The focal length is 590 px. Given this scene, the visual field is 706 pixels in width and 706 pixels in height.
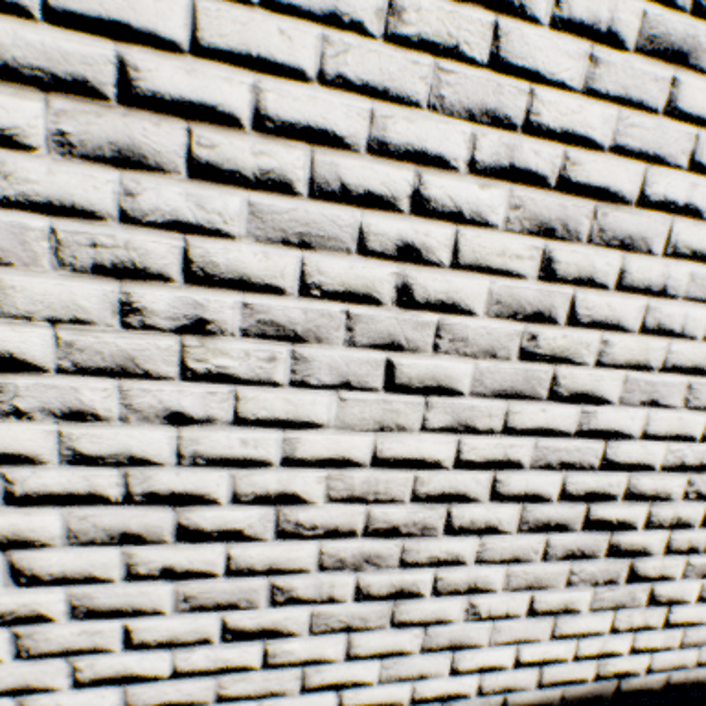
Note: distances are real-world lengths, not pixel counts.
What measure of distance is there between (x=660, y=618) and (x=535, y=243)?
161 cm

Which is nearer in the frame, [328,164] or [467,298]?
[328,164]

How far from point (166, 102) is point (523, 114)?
810 millimetres

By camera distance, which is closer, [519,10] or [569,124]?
[519,10]

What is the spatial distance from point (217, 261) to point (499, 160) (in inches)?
28.6

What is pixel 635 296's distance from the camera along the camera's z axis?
5.43 feet

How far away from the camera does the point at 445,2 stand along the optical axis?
53.4 inches

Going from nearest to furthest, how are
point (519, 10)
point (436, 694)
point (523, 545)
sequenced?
point (519, 10) → point (523, 545) → point (436, 694)

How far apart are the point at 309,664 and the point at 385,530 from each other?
521 millimetres

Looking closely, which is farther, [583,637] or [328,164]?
[583,637]

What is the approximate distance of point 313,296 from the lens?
4.91ft

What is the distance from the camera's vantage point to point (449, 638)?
1.91 meters

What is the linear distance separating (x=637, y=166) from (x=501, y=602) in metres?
1.43

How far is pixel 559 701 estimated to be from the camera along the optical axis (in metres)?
2.12

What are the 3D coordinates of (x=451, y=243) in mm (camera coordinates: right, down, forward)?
(261, -276, 1515)

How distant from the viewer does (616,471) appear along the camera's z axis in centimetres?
183

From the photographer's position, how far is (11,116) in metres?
1.29

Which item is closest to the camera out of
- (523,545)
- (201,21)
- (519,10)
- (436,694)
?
(201,21)

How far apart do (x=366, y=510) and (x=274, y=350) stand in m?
0.55

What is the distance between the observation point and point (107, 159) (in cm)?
134

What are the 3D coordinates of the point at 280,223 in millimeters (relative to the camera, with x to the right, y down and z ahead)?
(-157, -294, 1432)

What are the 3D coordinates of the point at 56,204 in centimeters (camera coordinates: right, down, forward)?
(-60, -30, 135)

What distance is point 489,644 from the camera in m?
1.96
